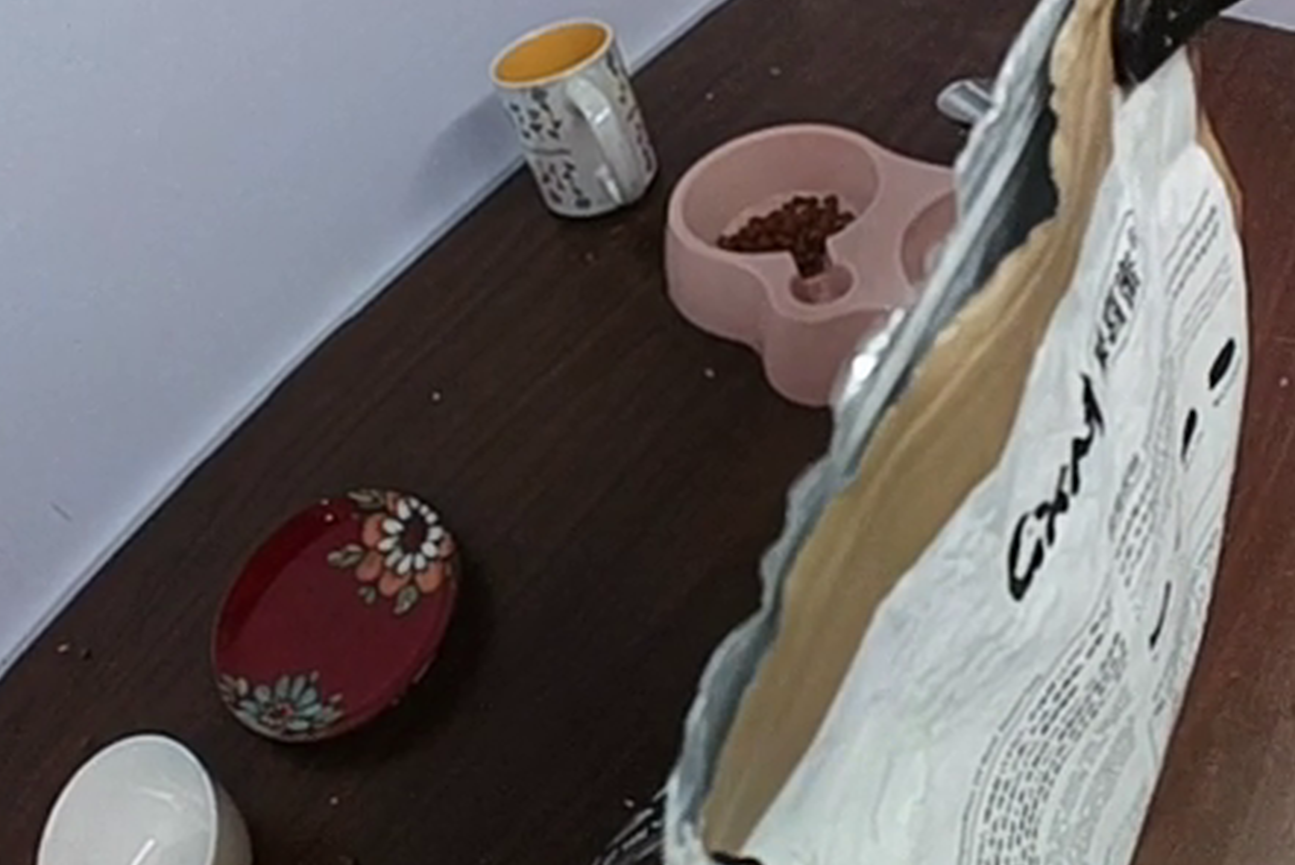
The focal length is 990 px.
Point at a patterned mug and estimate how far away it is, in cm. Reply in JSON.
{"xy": [561, 83], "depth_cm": 60.8}
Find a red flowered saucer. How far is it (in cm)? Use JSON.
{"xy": [335, 614], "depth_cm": 50.6}
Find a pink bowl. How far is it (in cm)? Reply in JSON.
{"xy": [795, 321], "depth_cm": 50.5}
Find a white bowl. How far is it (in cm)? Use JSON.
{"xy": [145, 854], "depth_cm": 40.4}
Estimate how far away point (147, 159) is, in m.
0.574
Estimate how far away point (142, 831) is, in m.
0.408
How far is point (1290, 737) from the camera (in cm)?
33.8
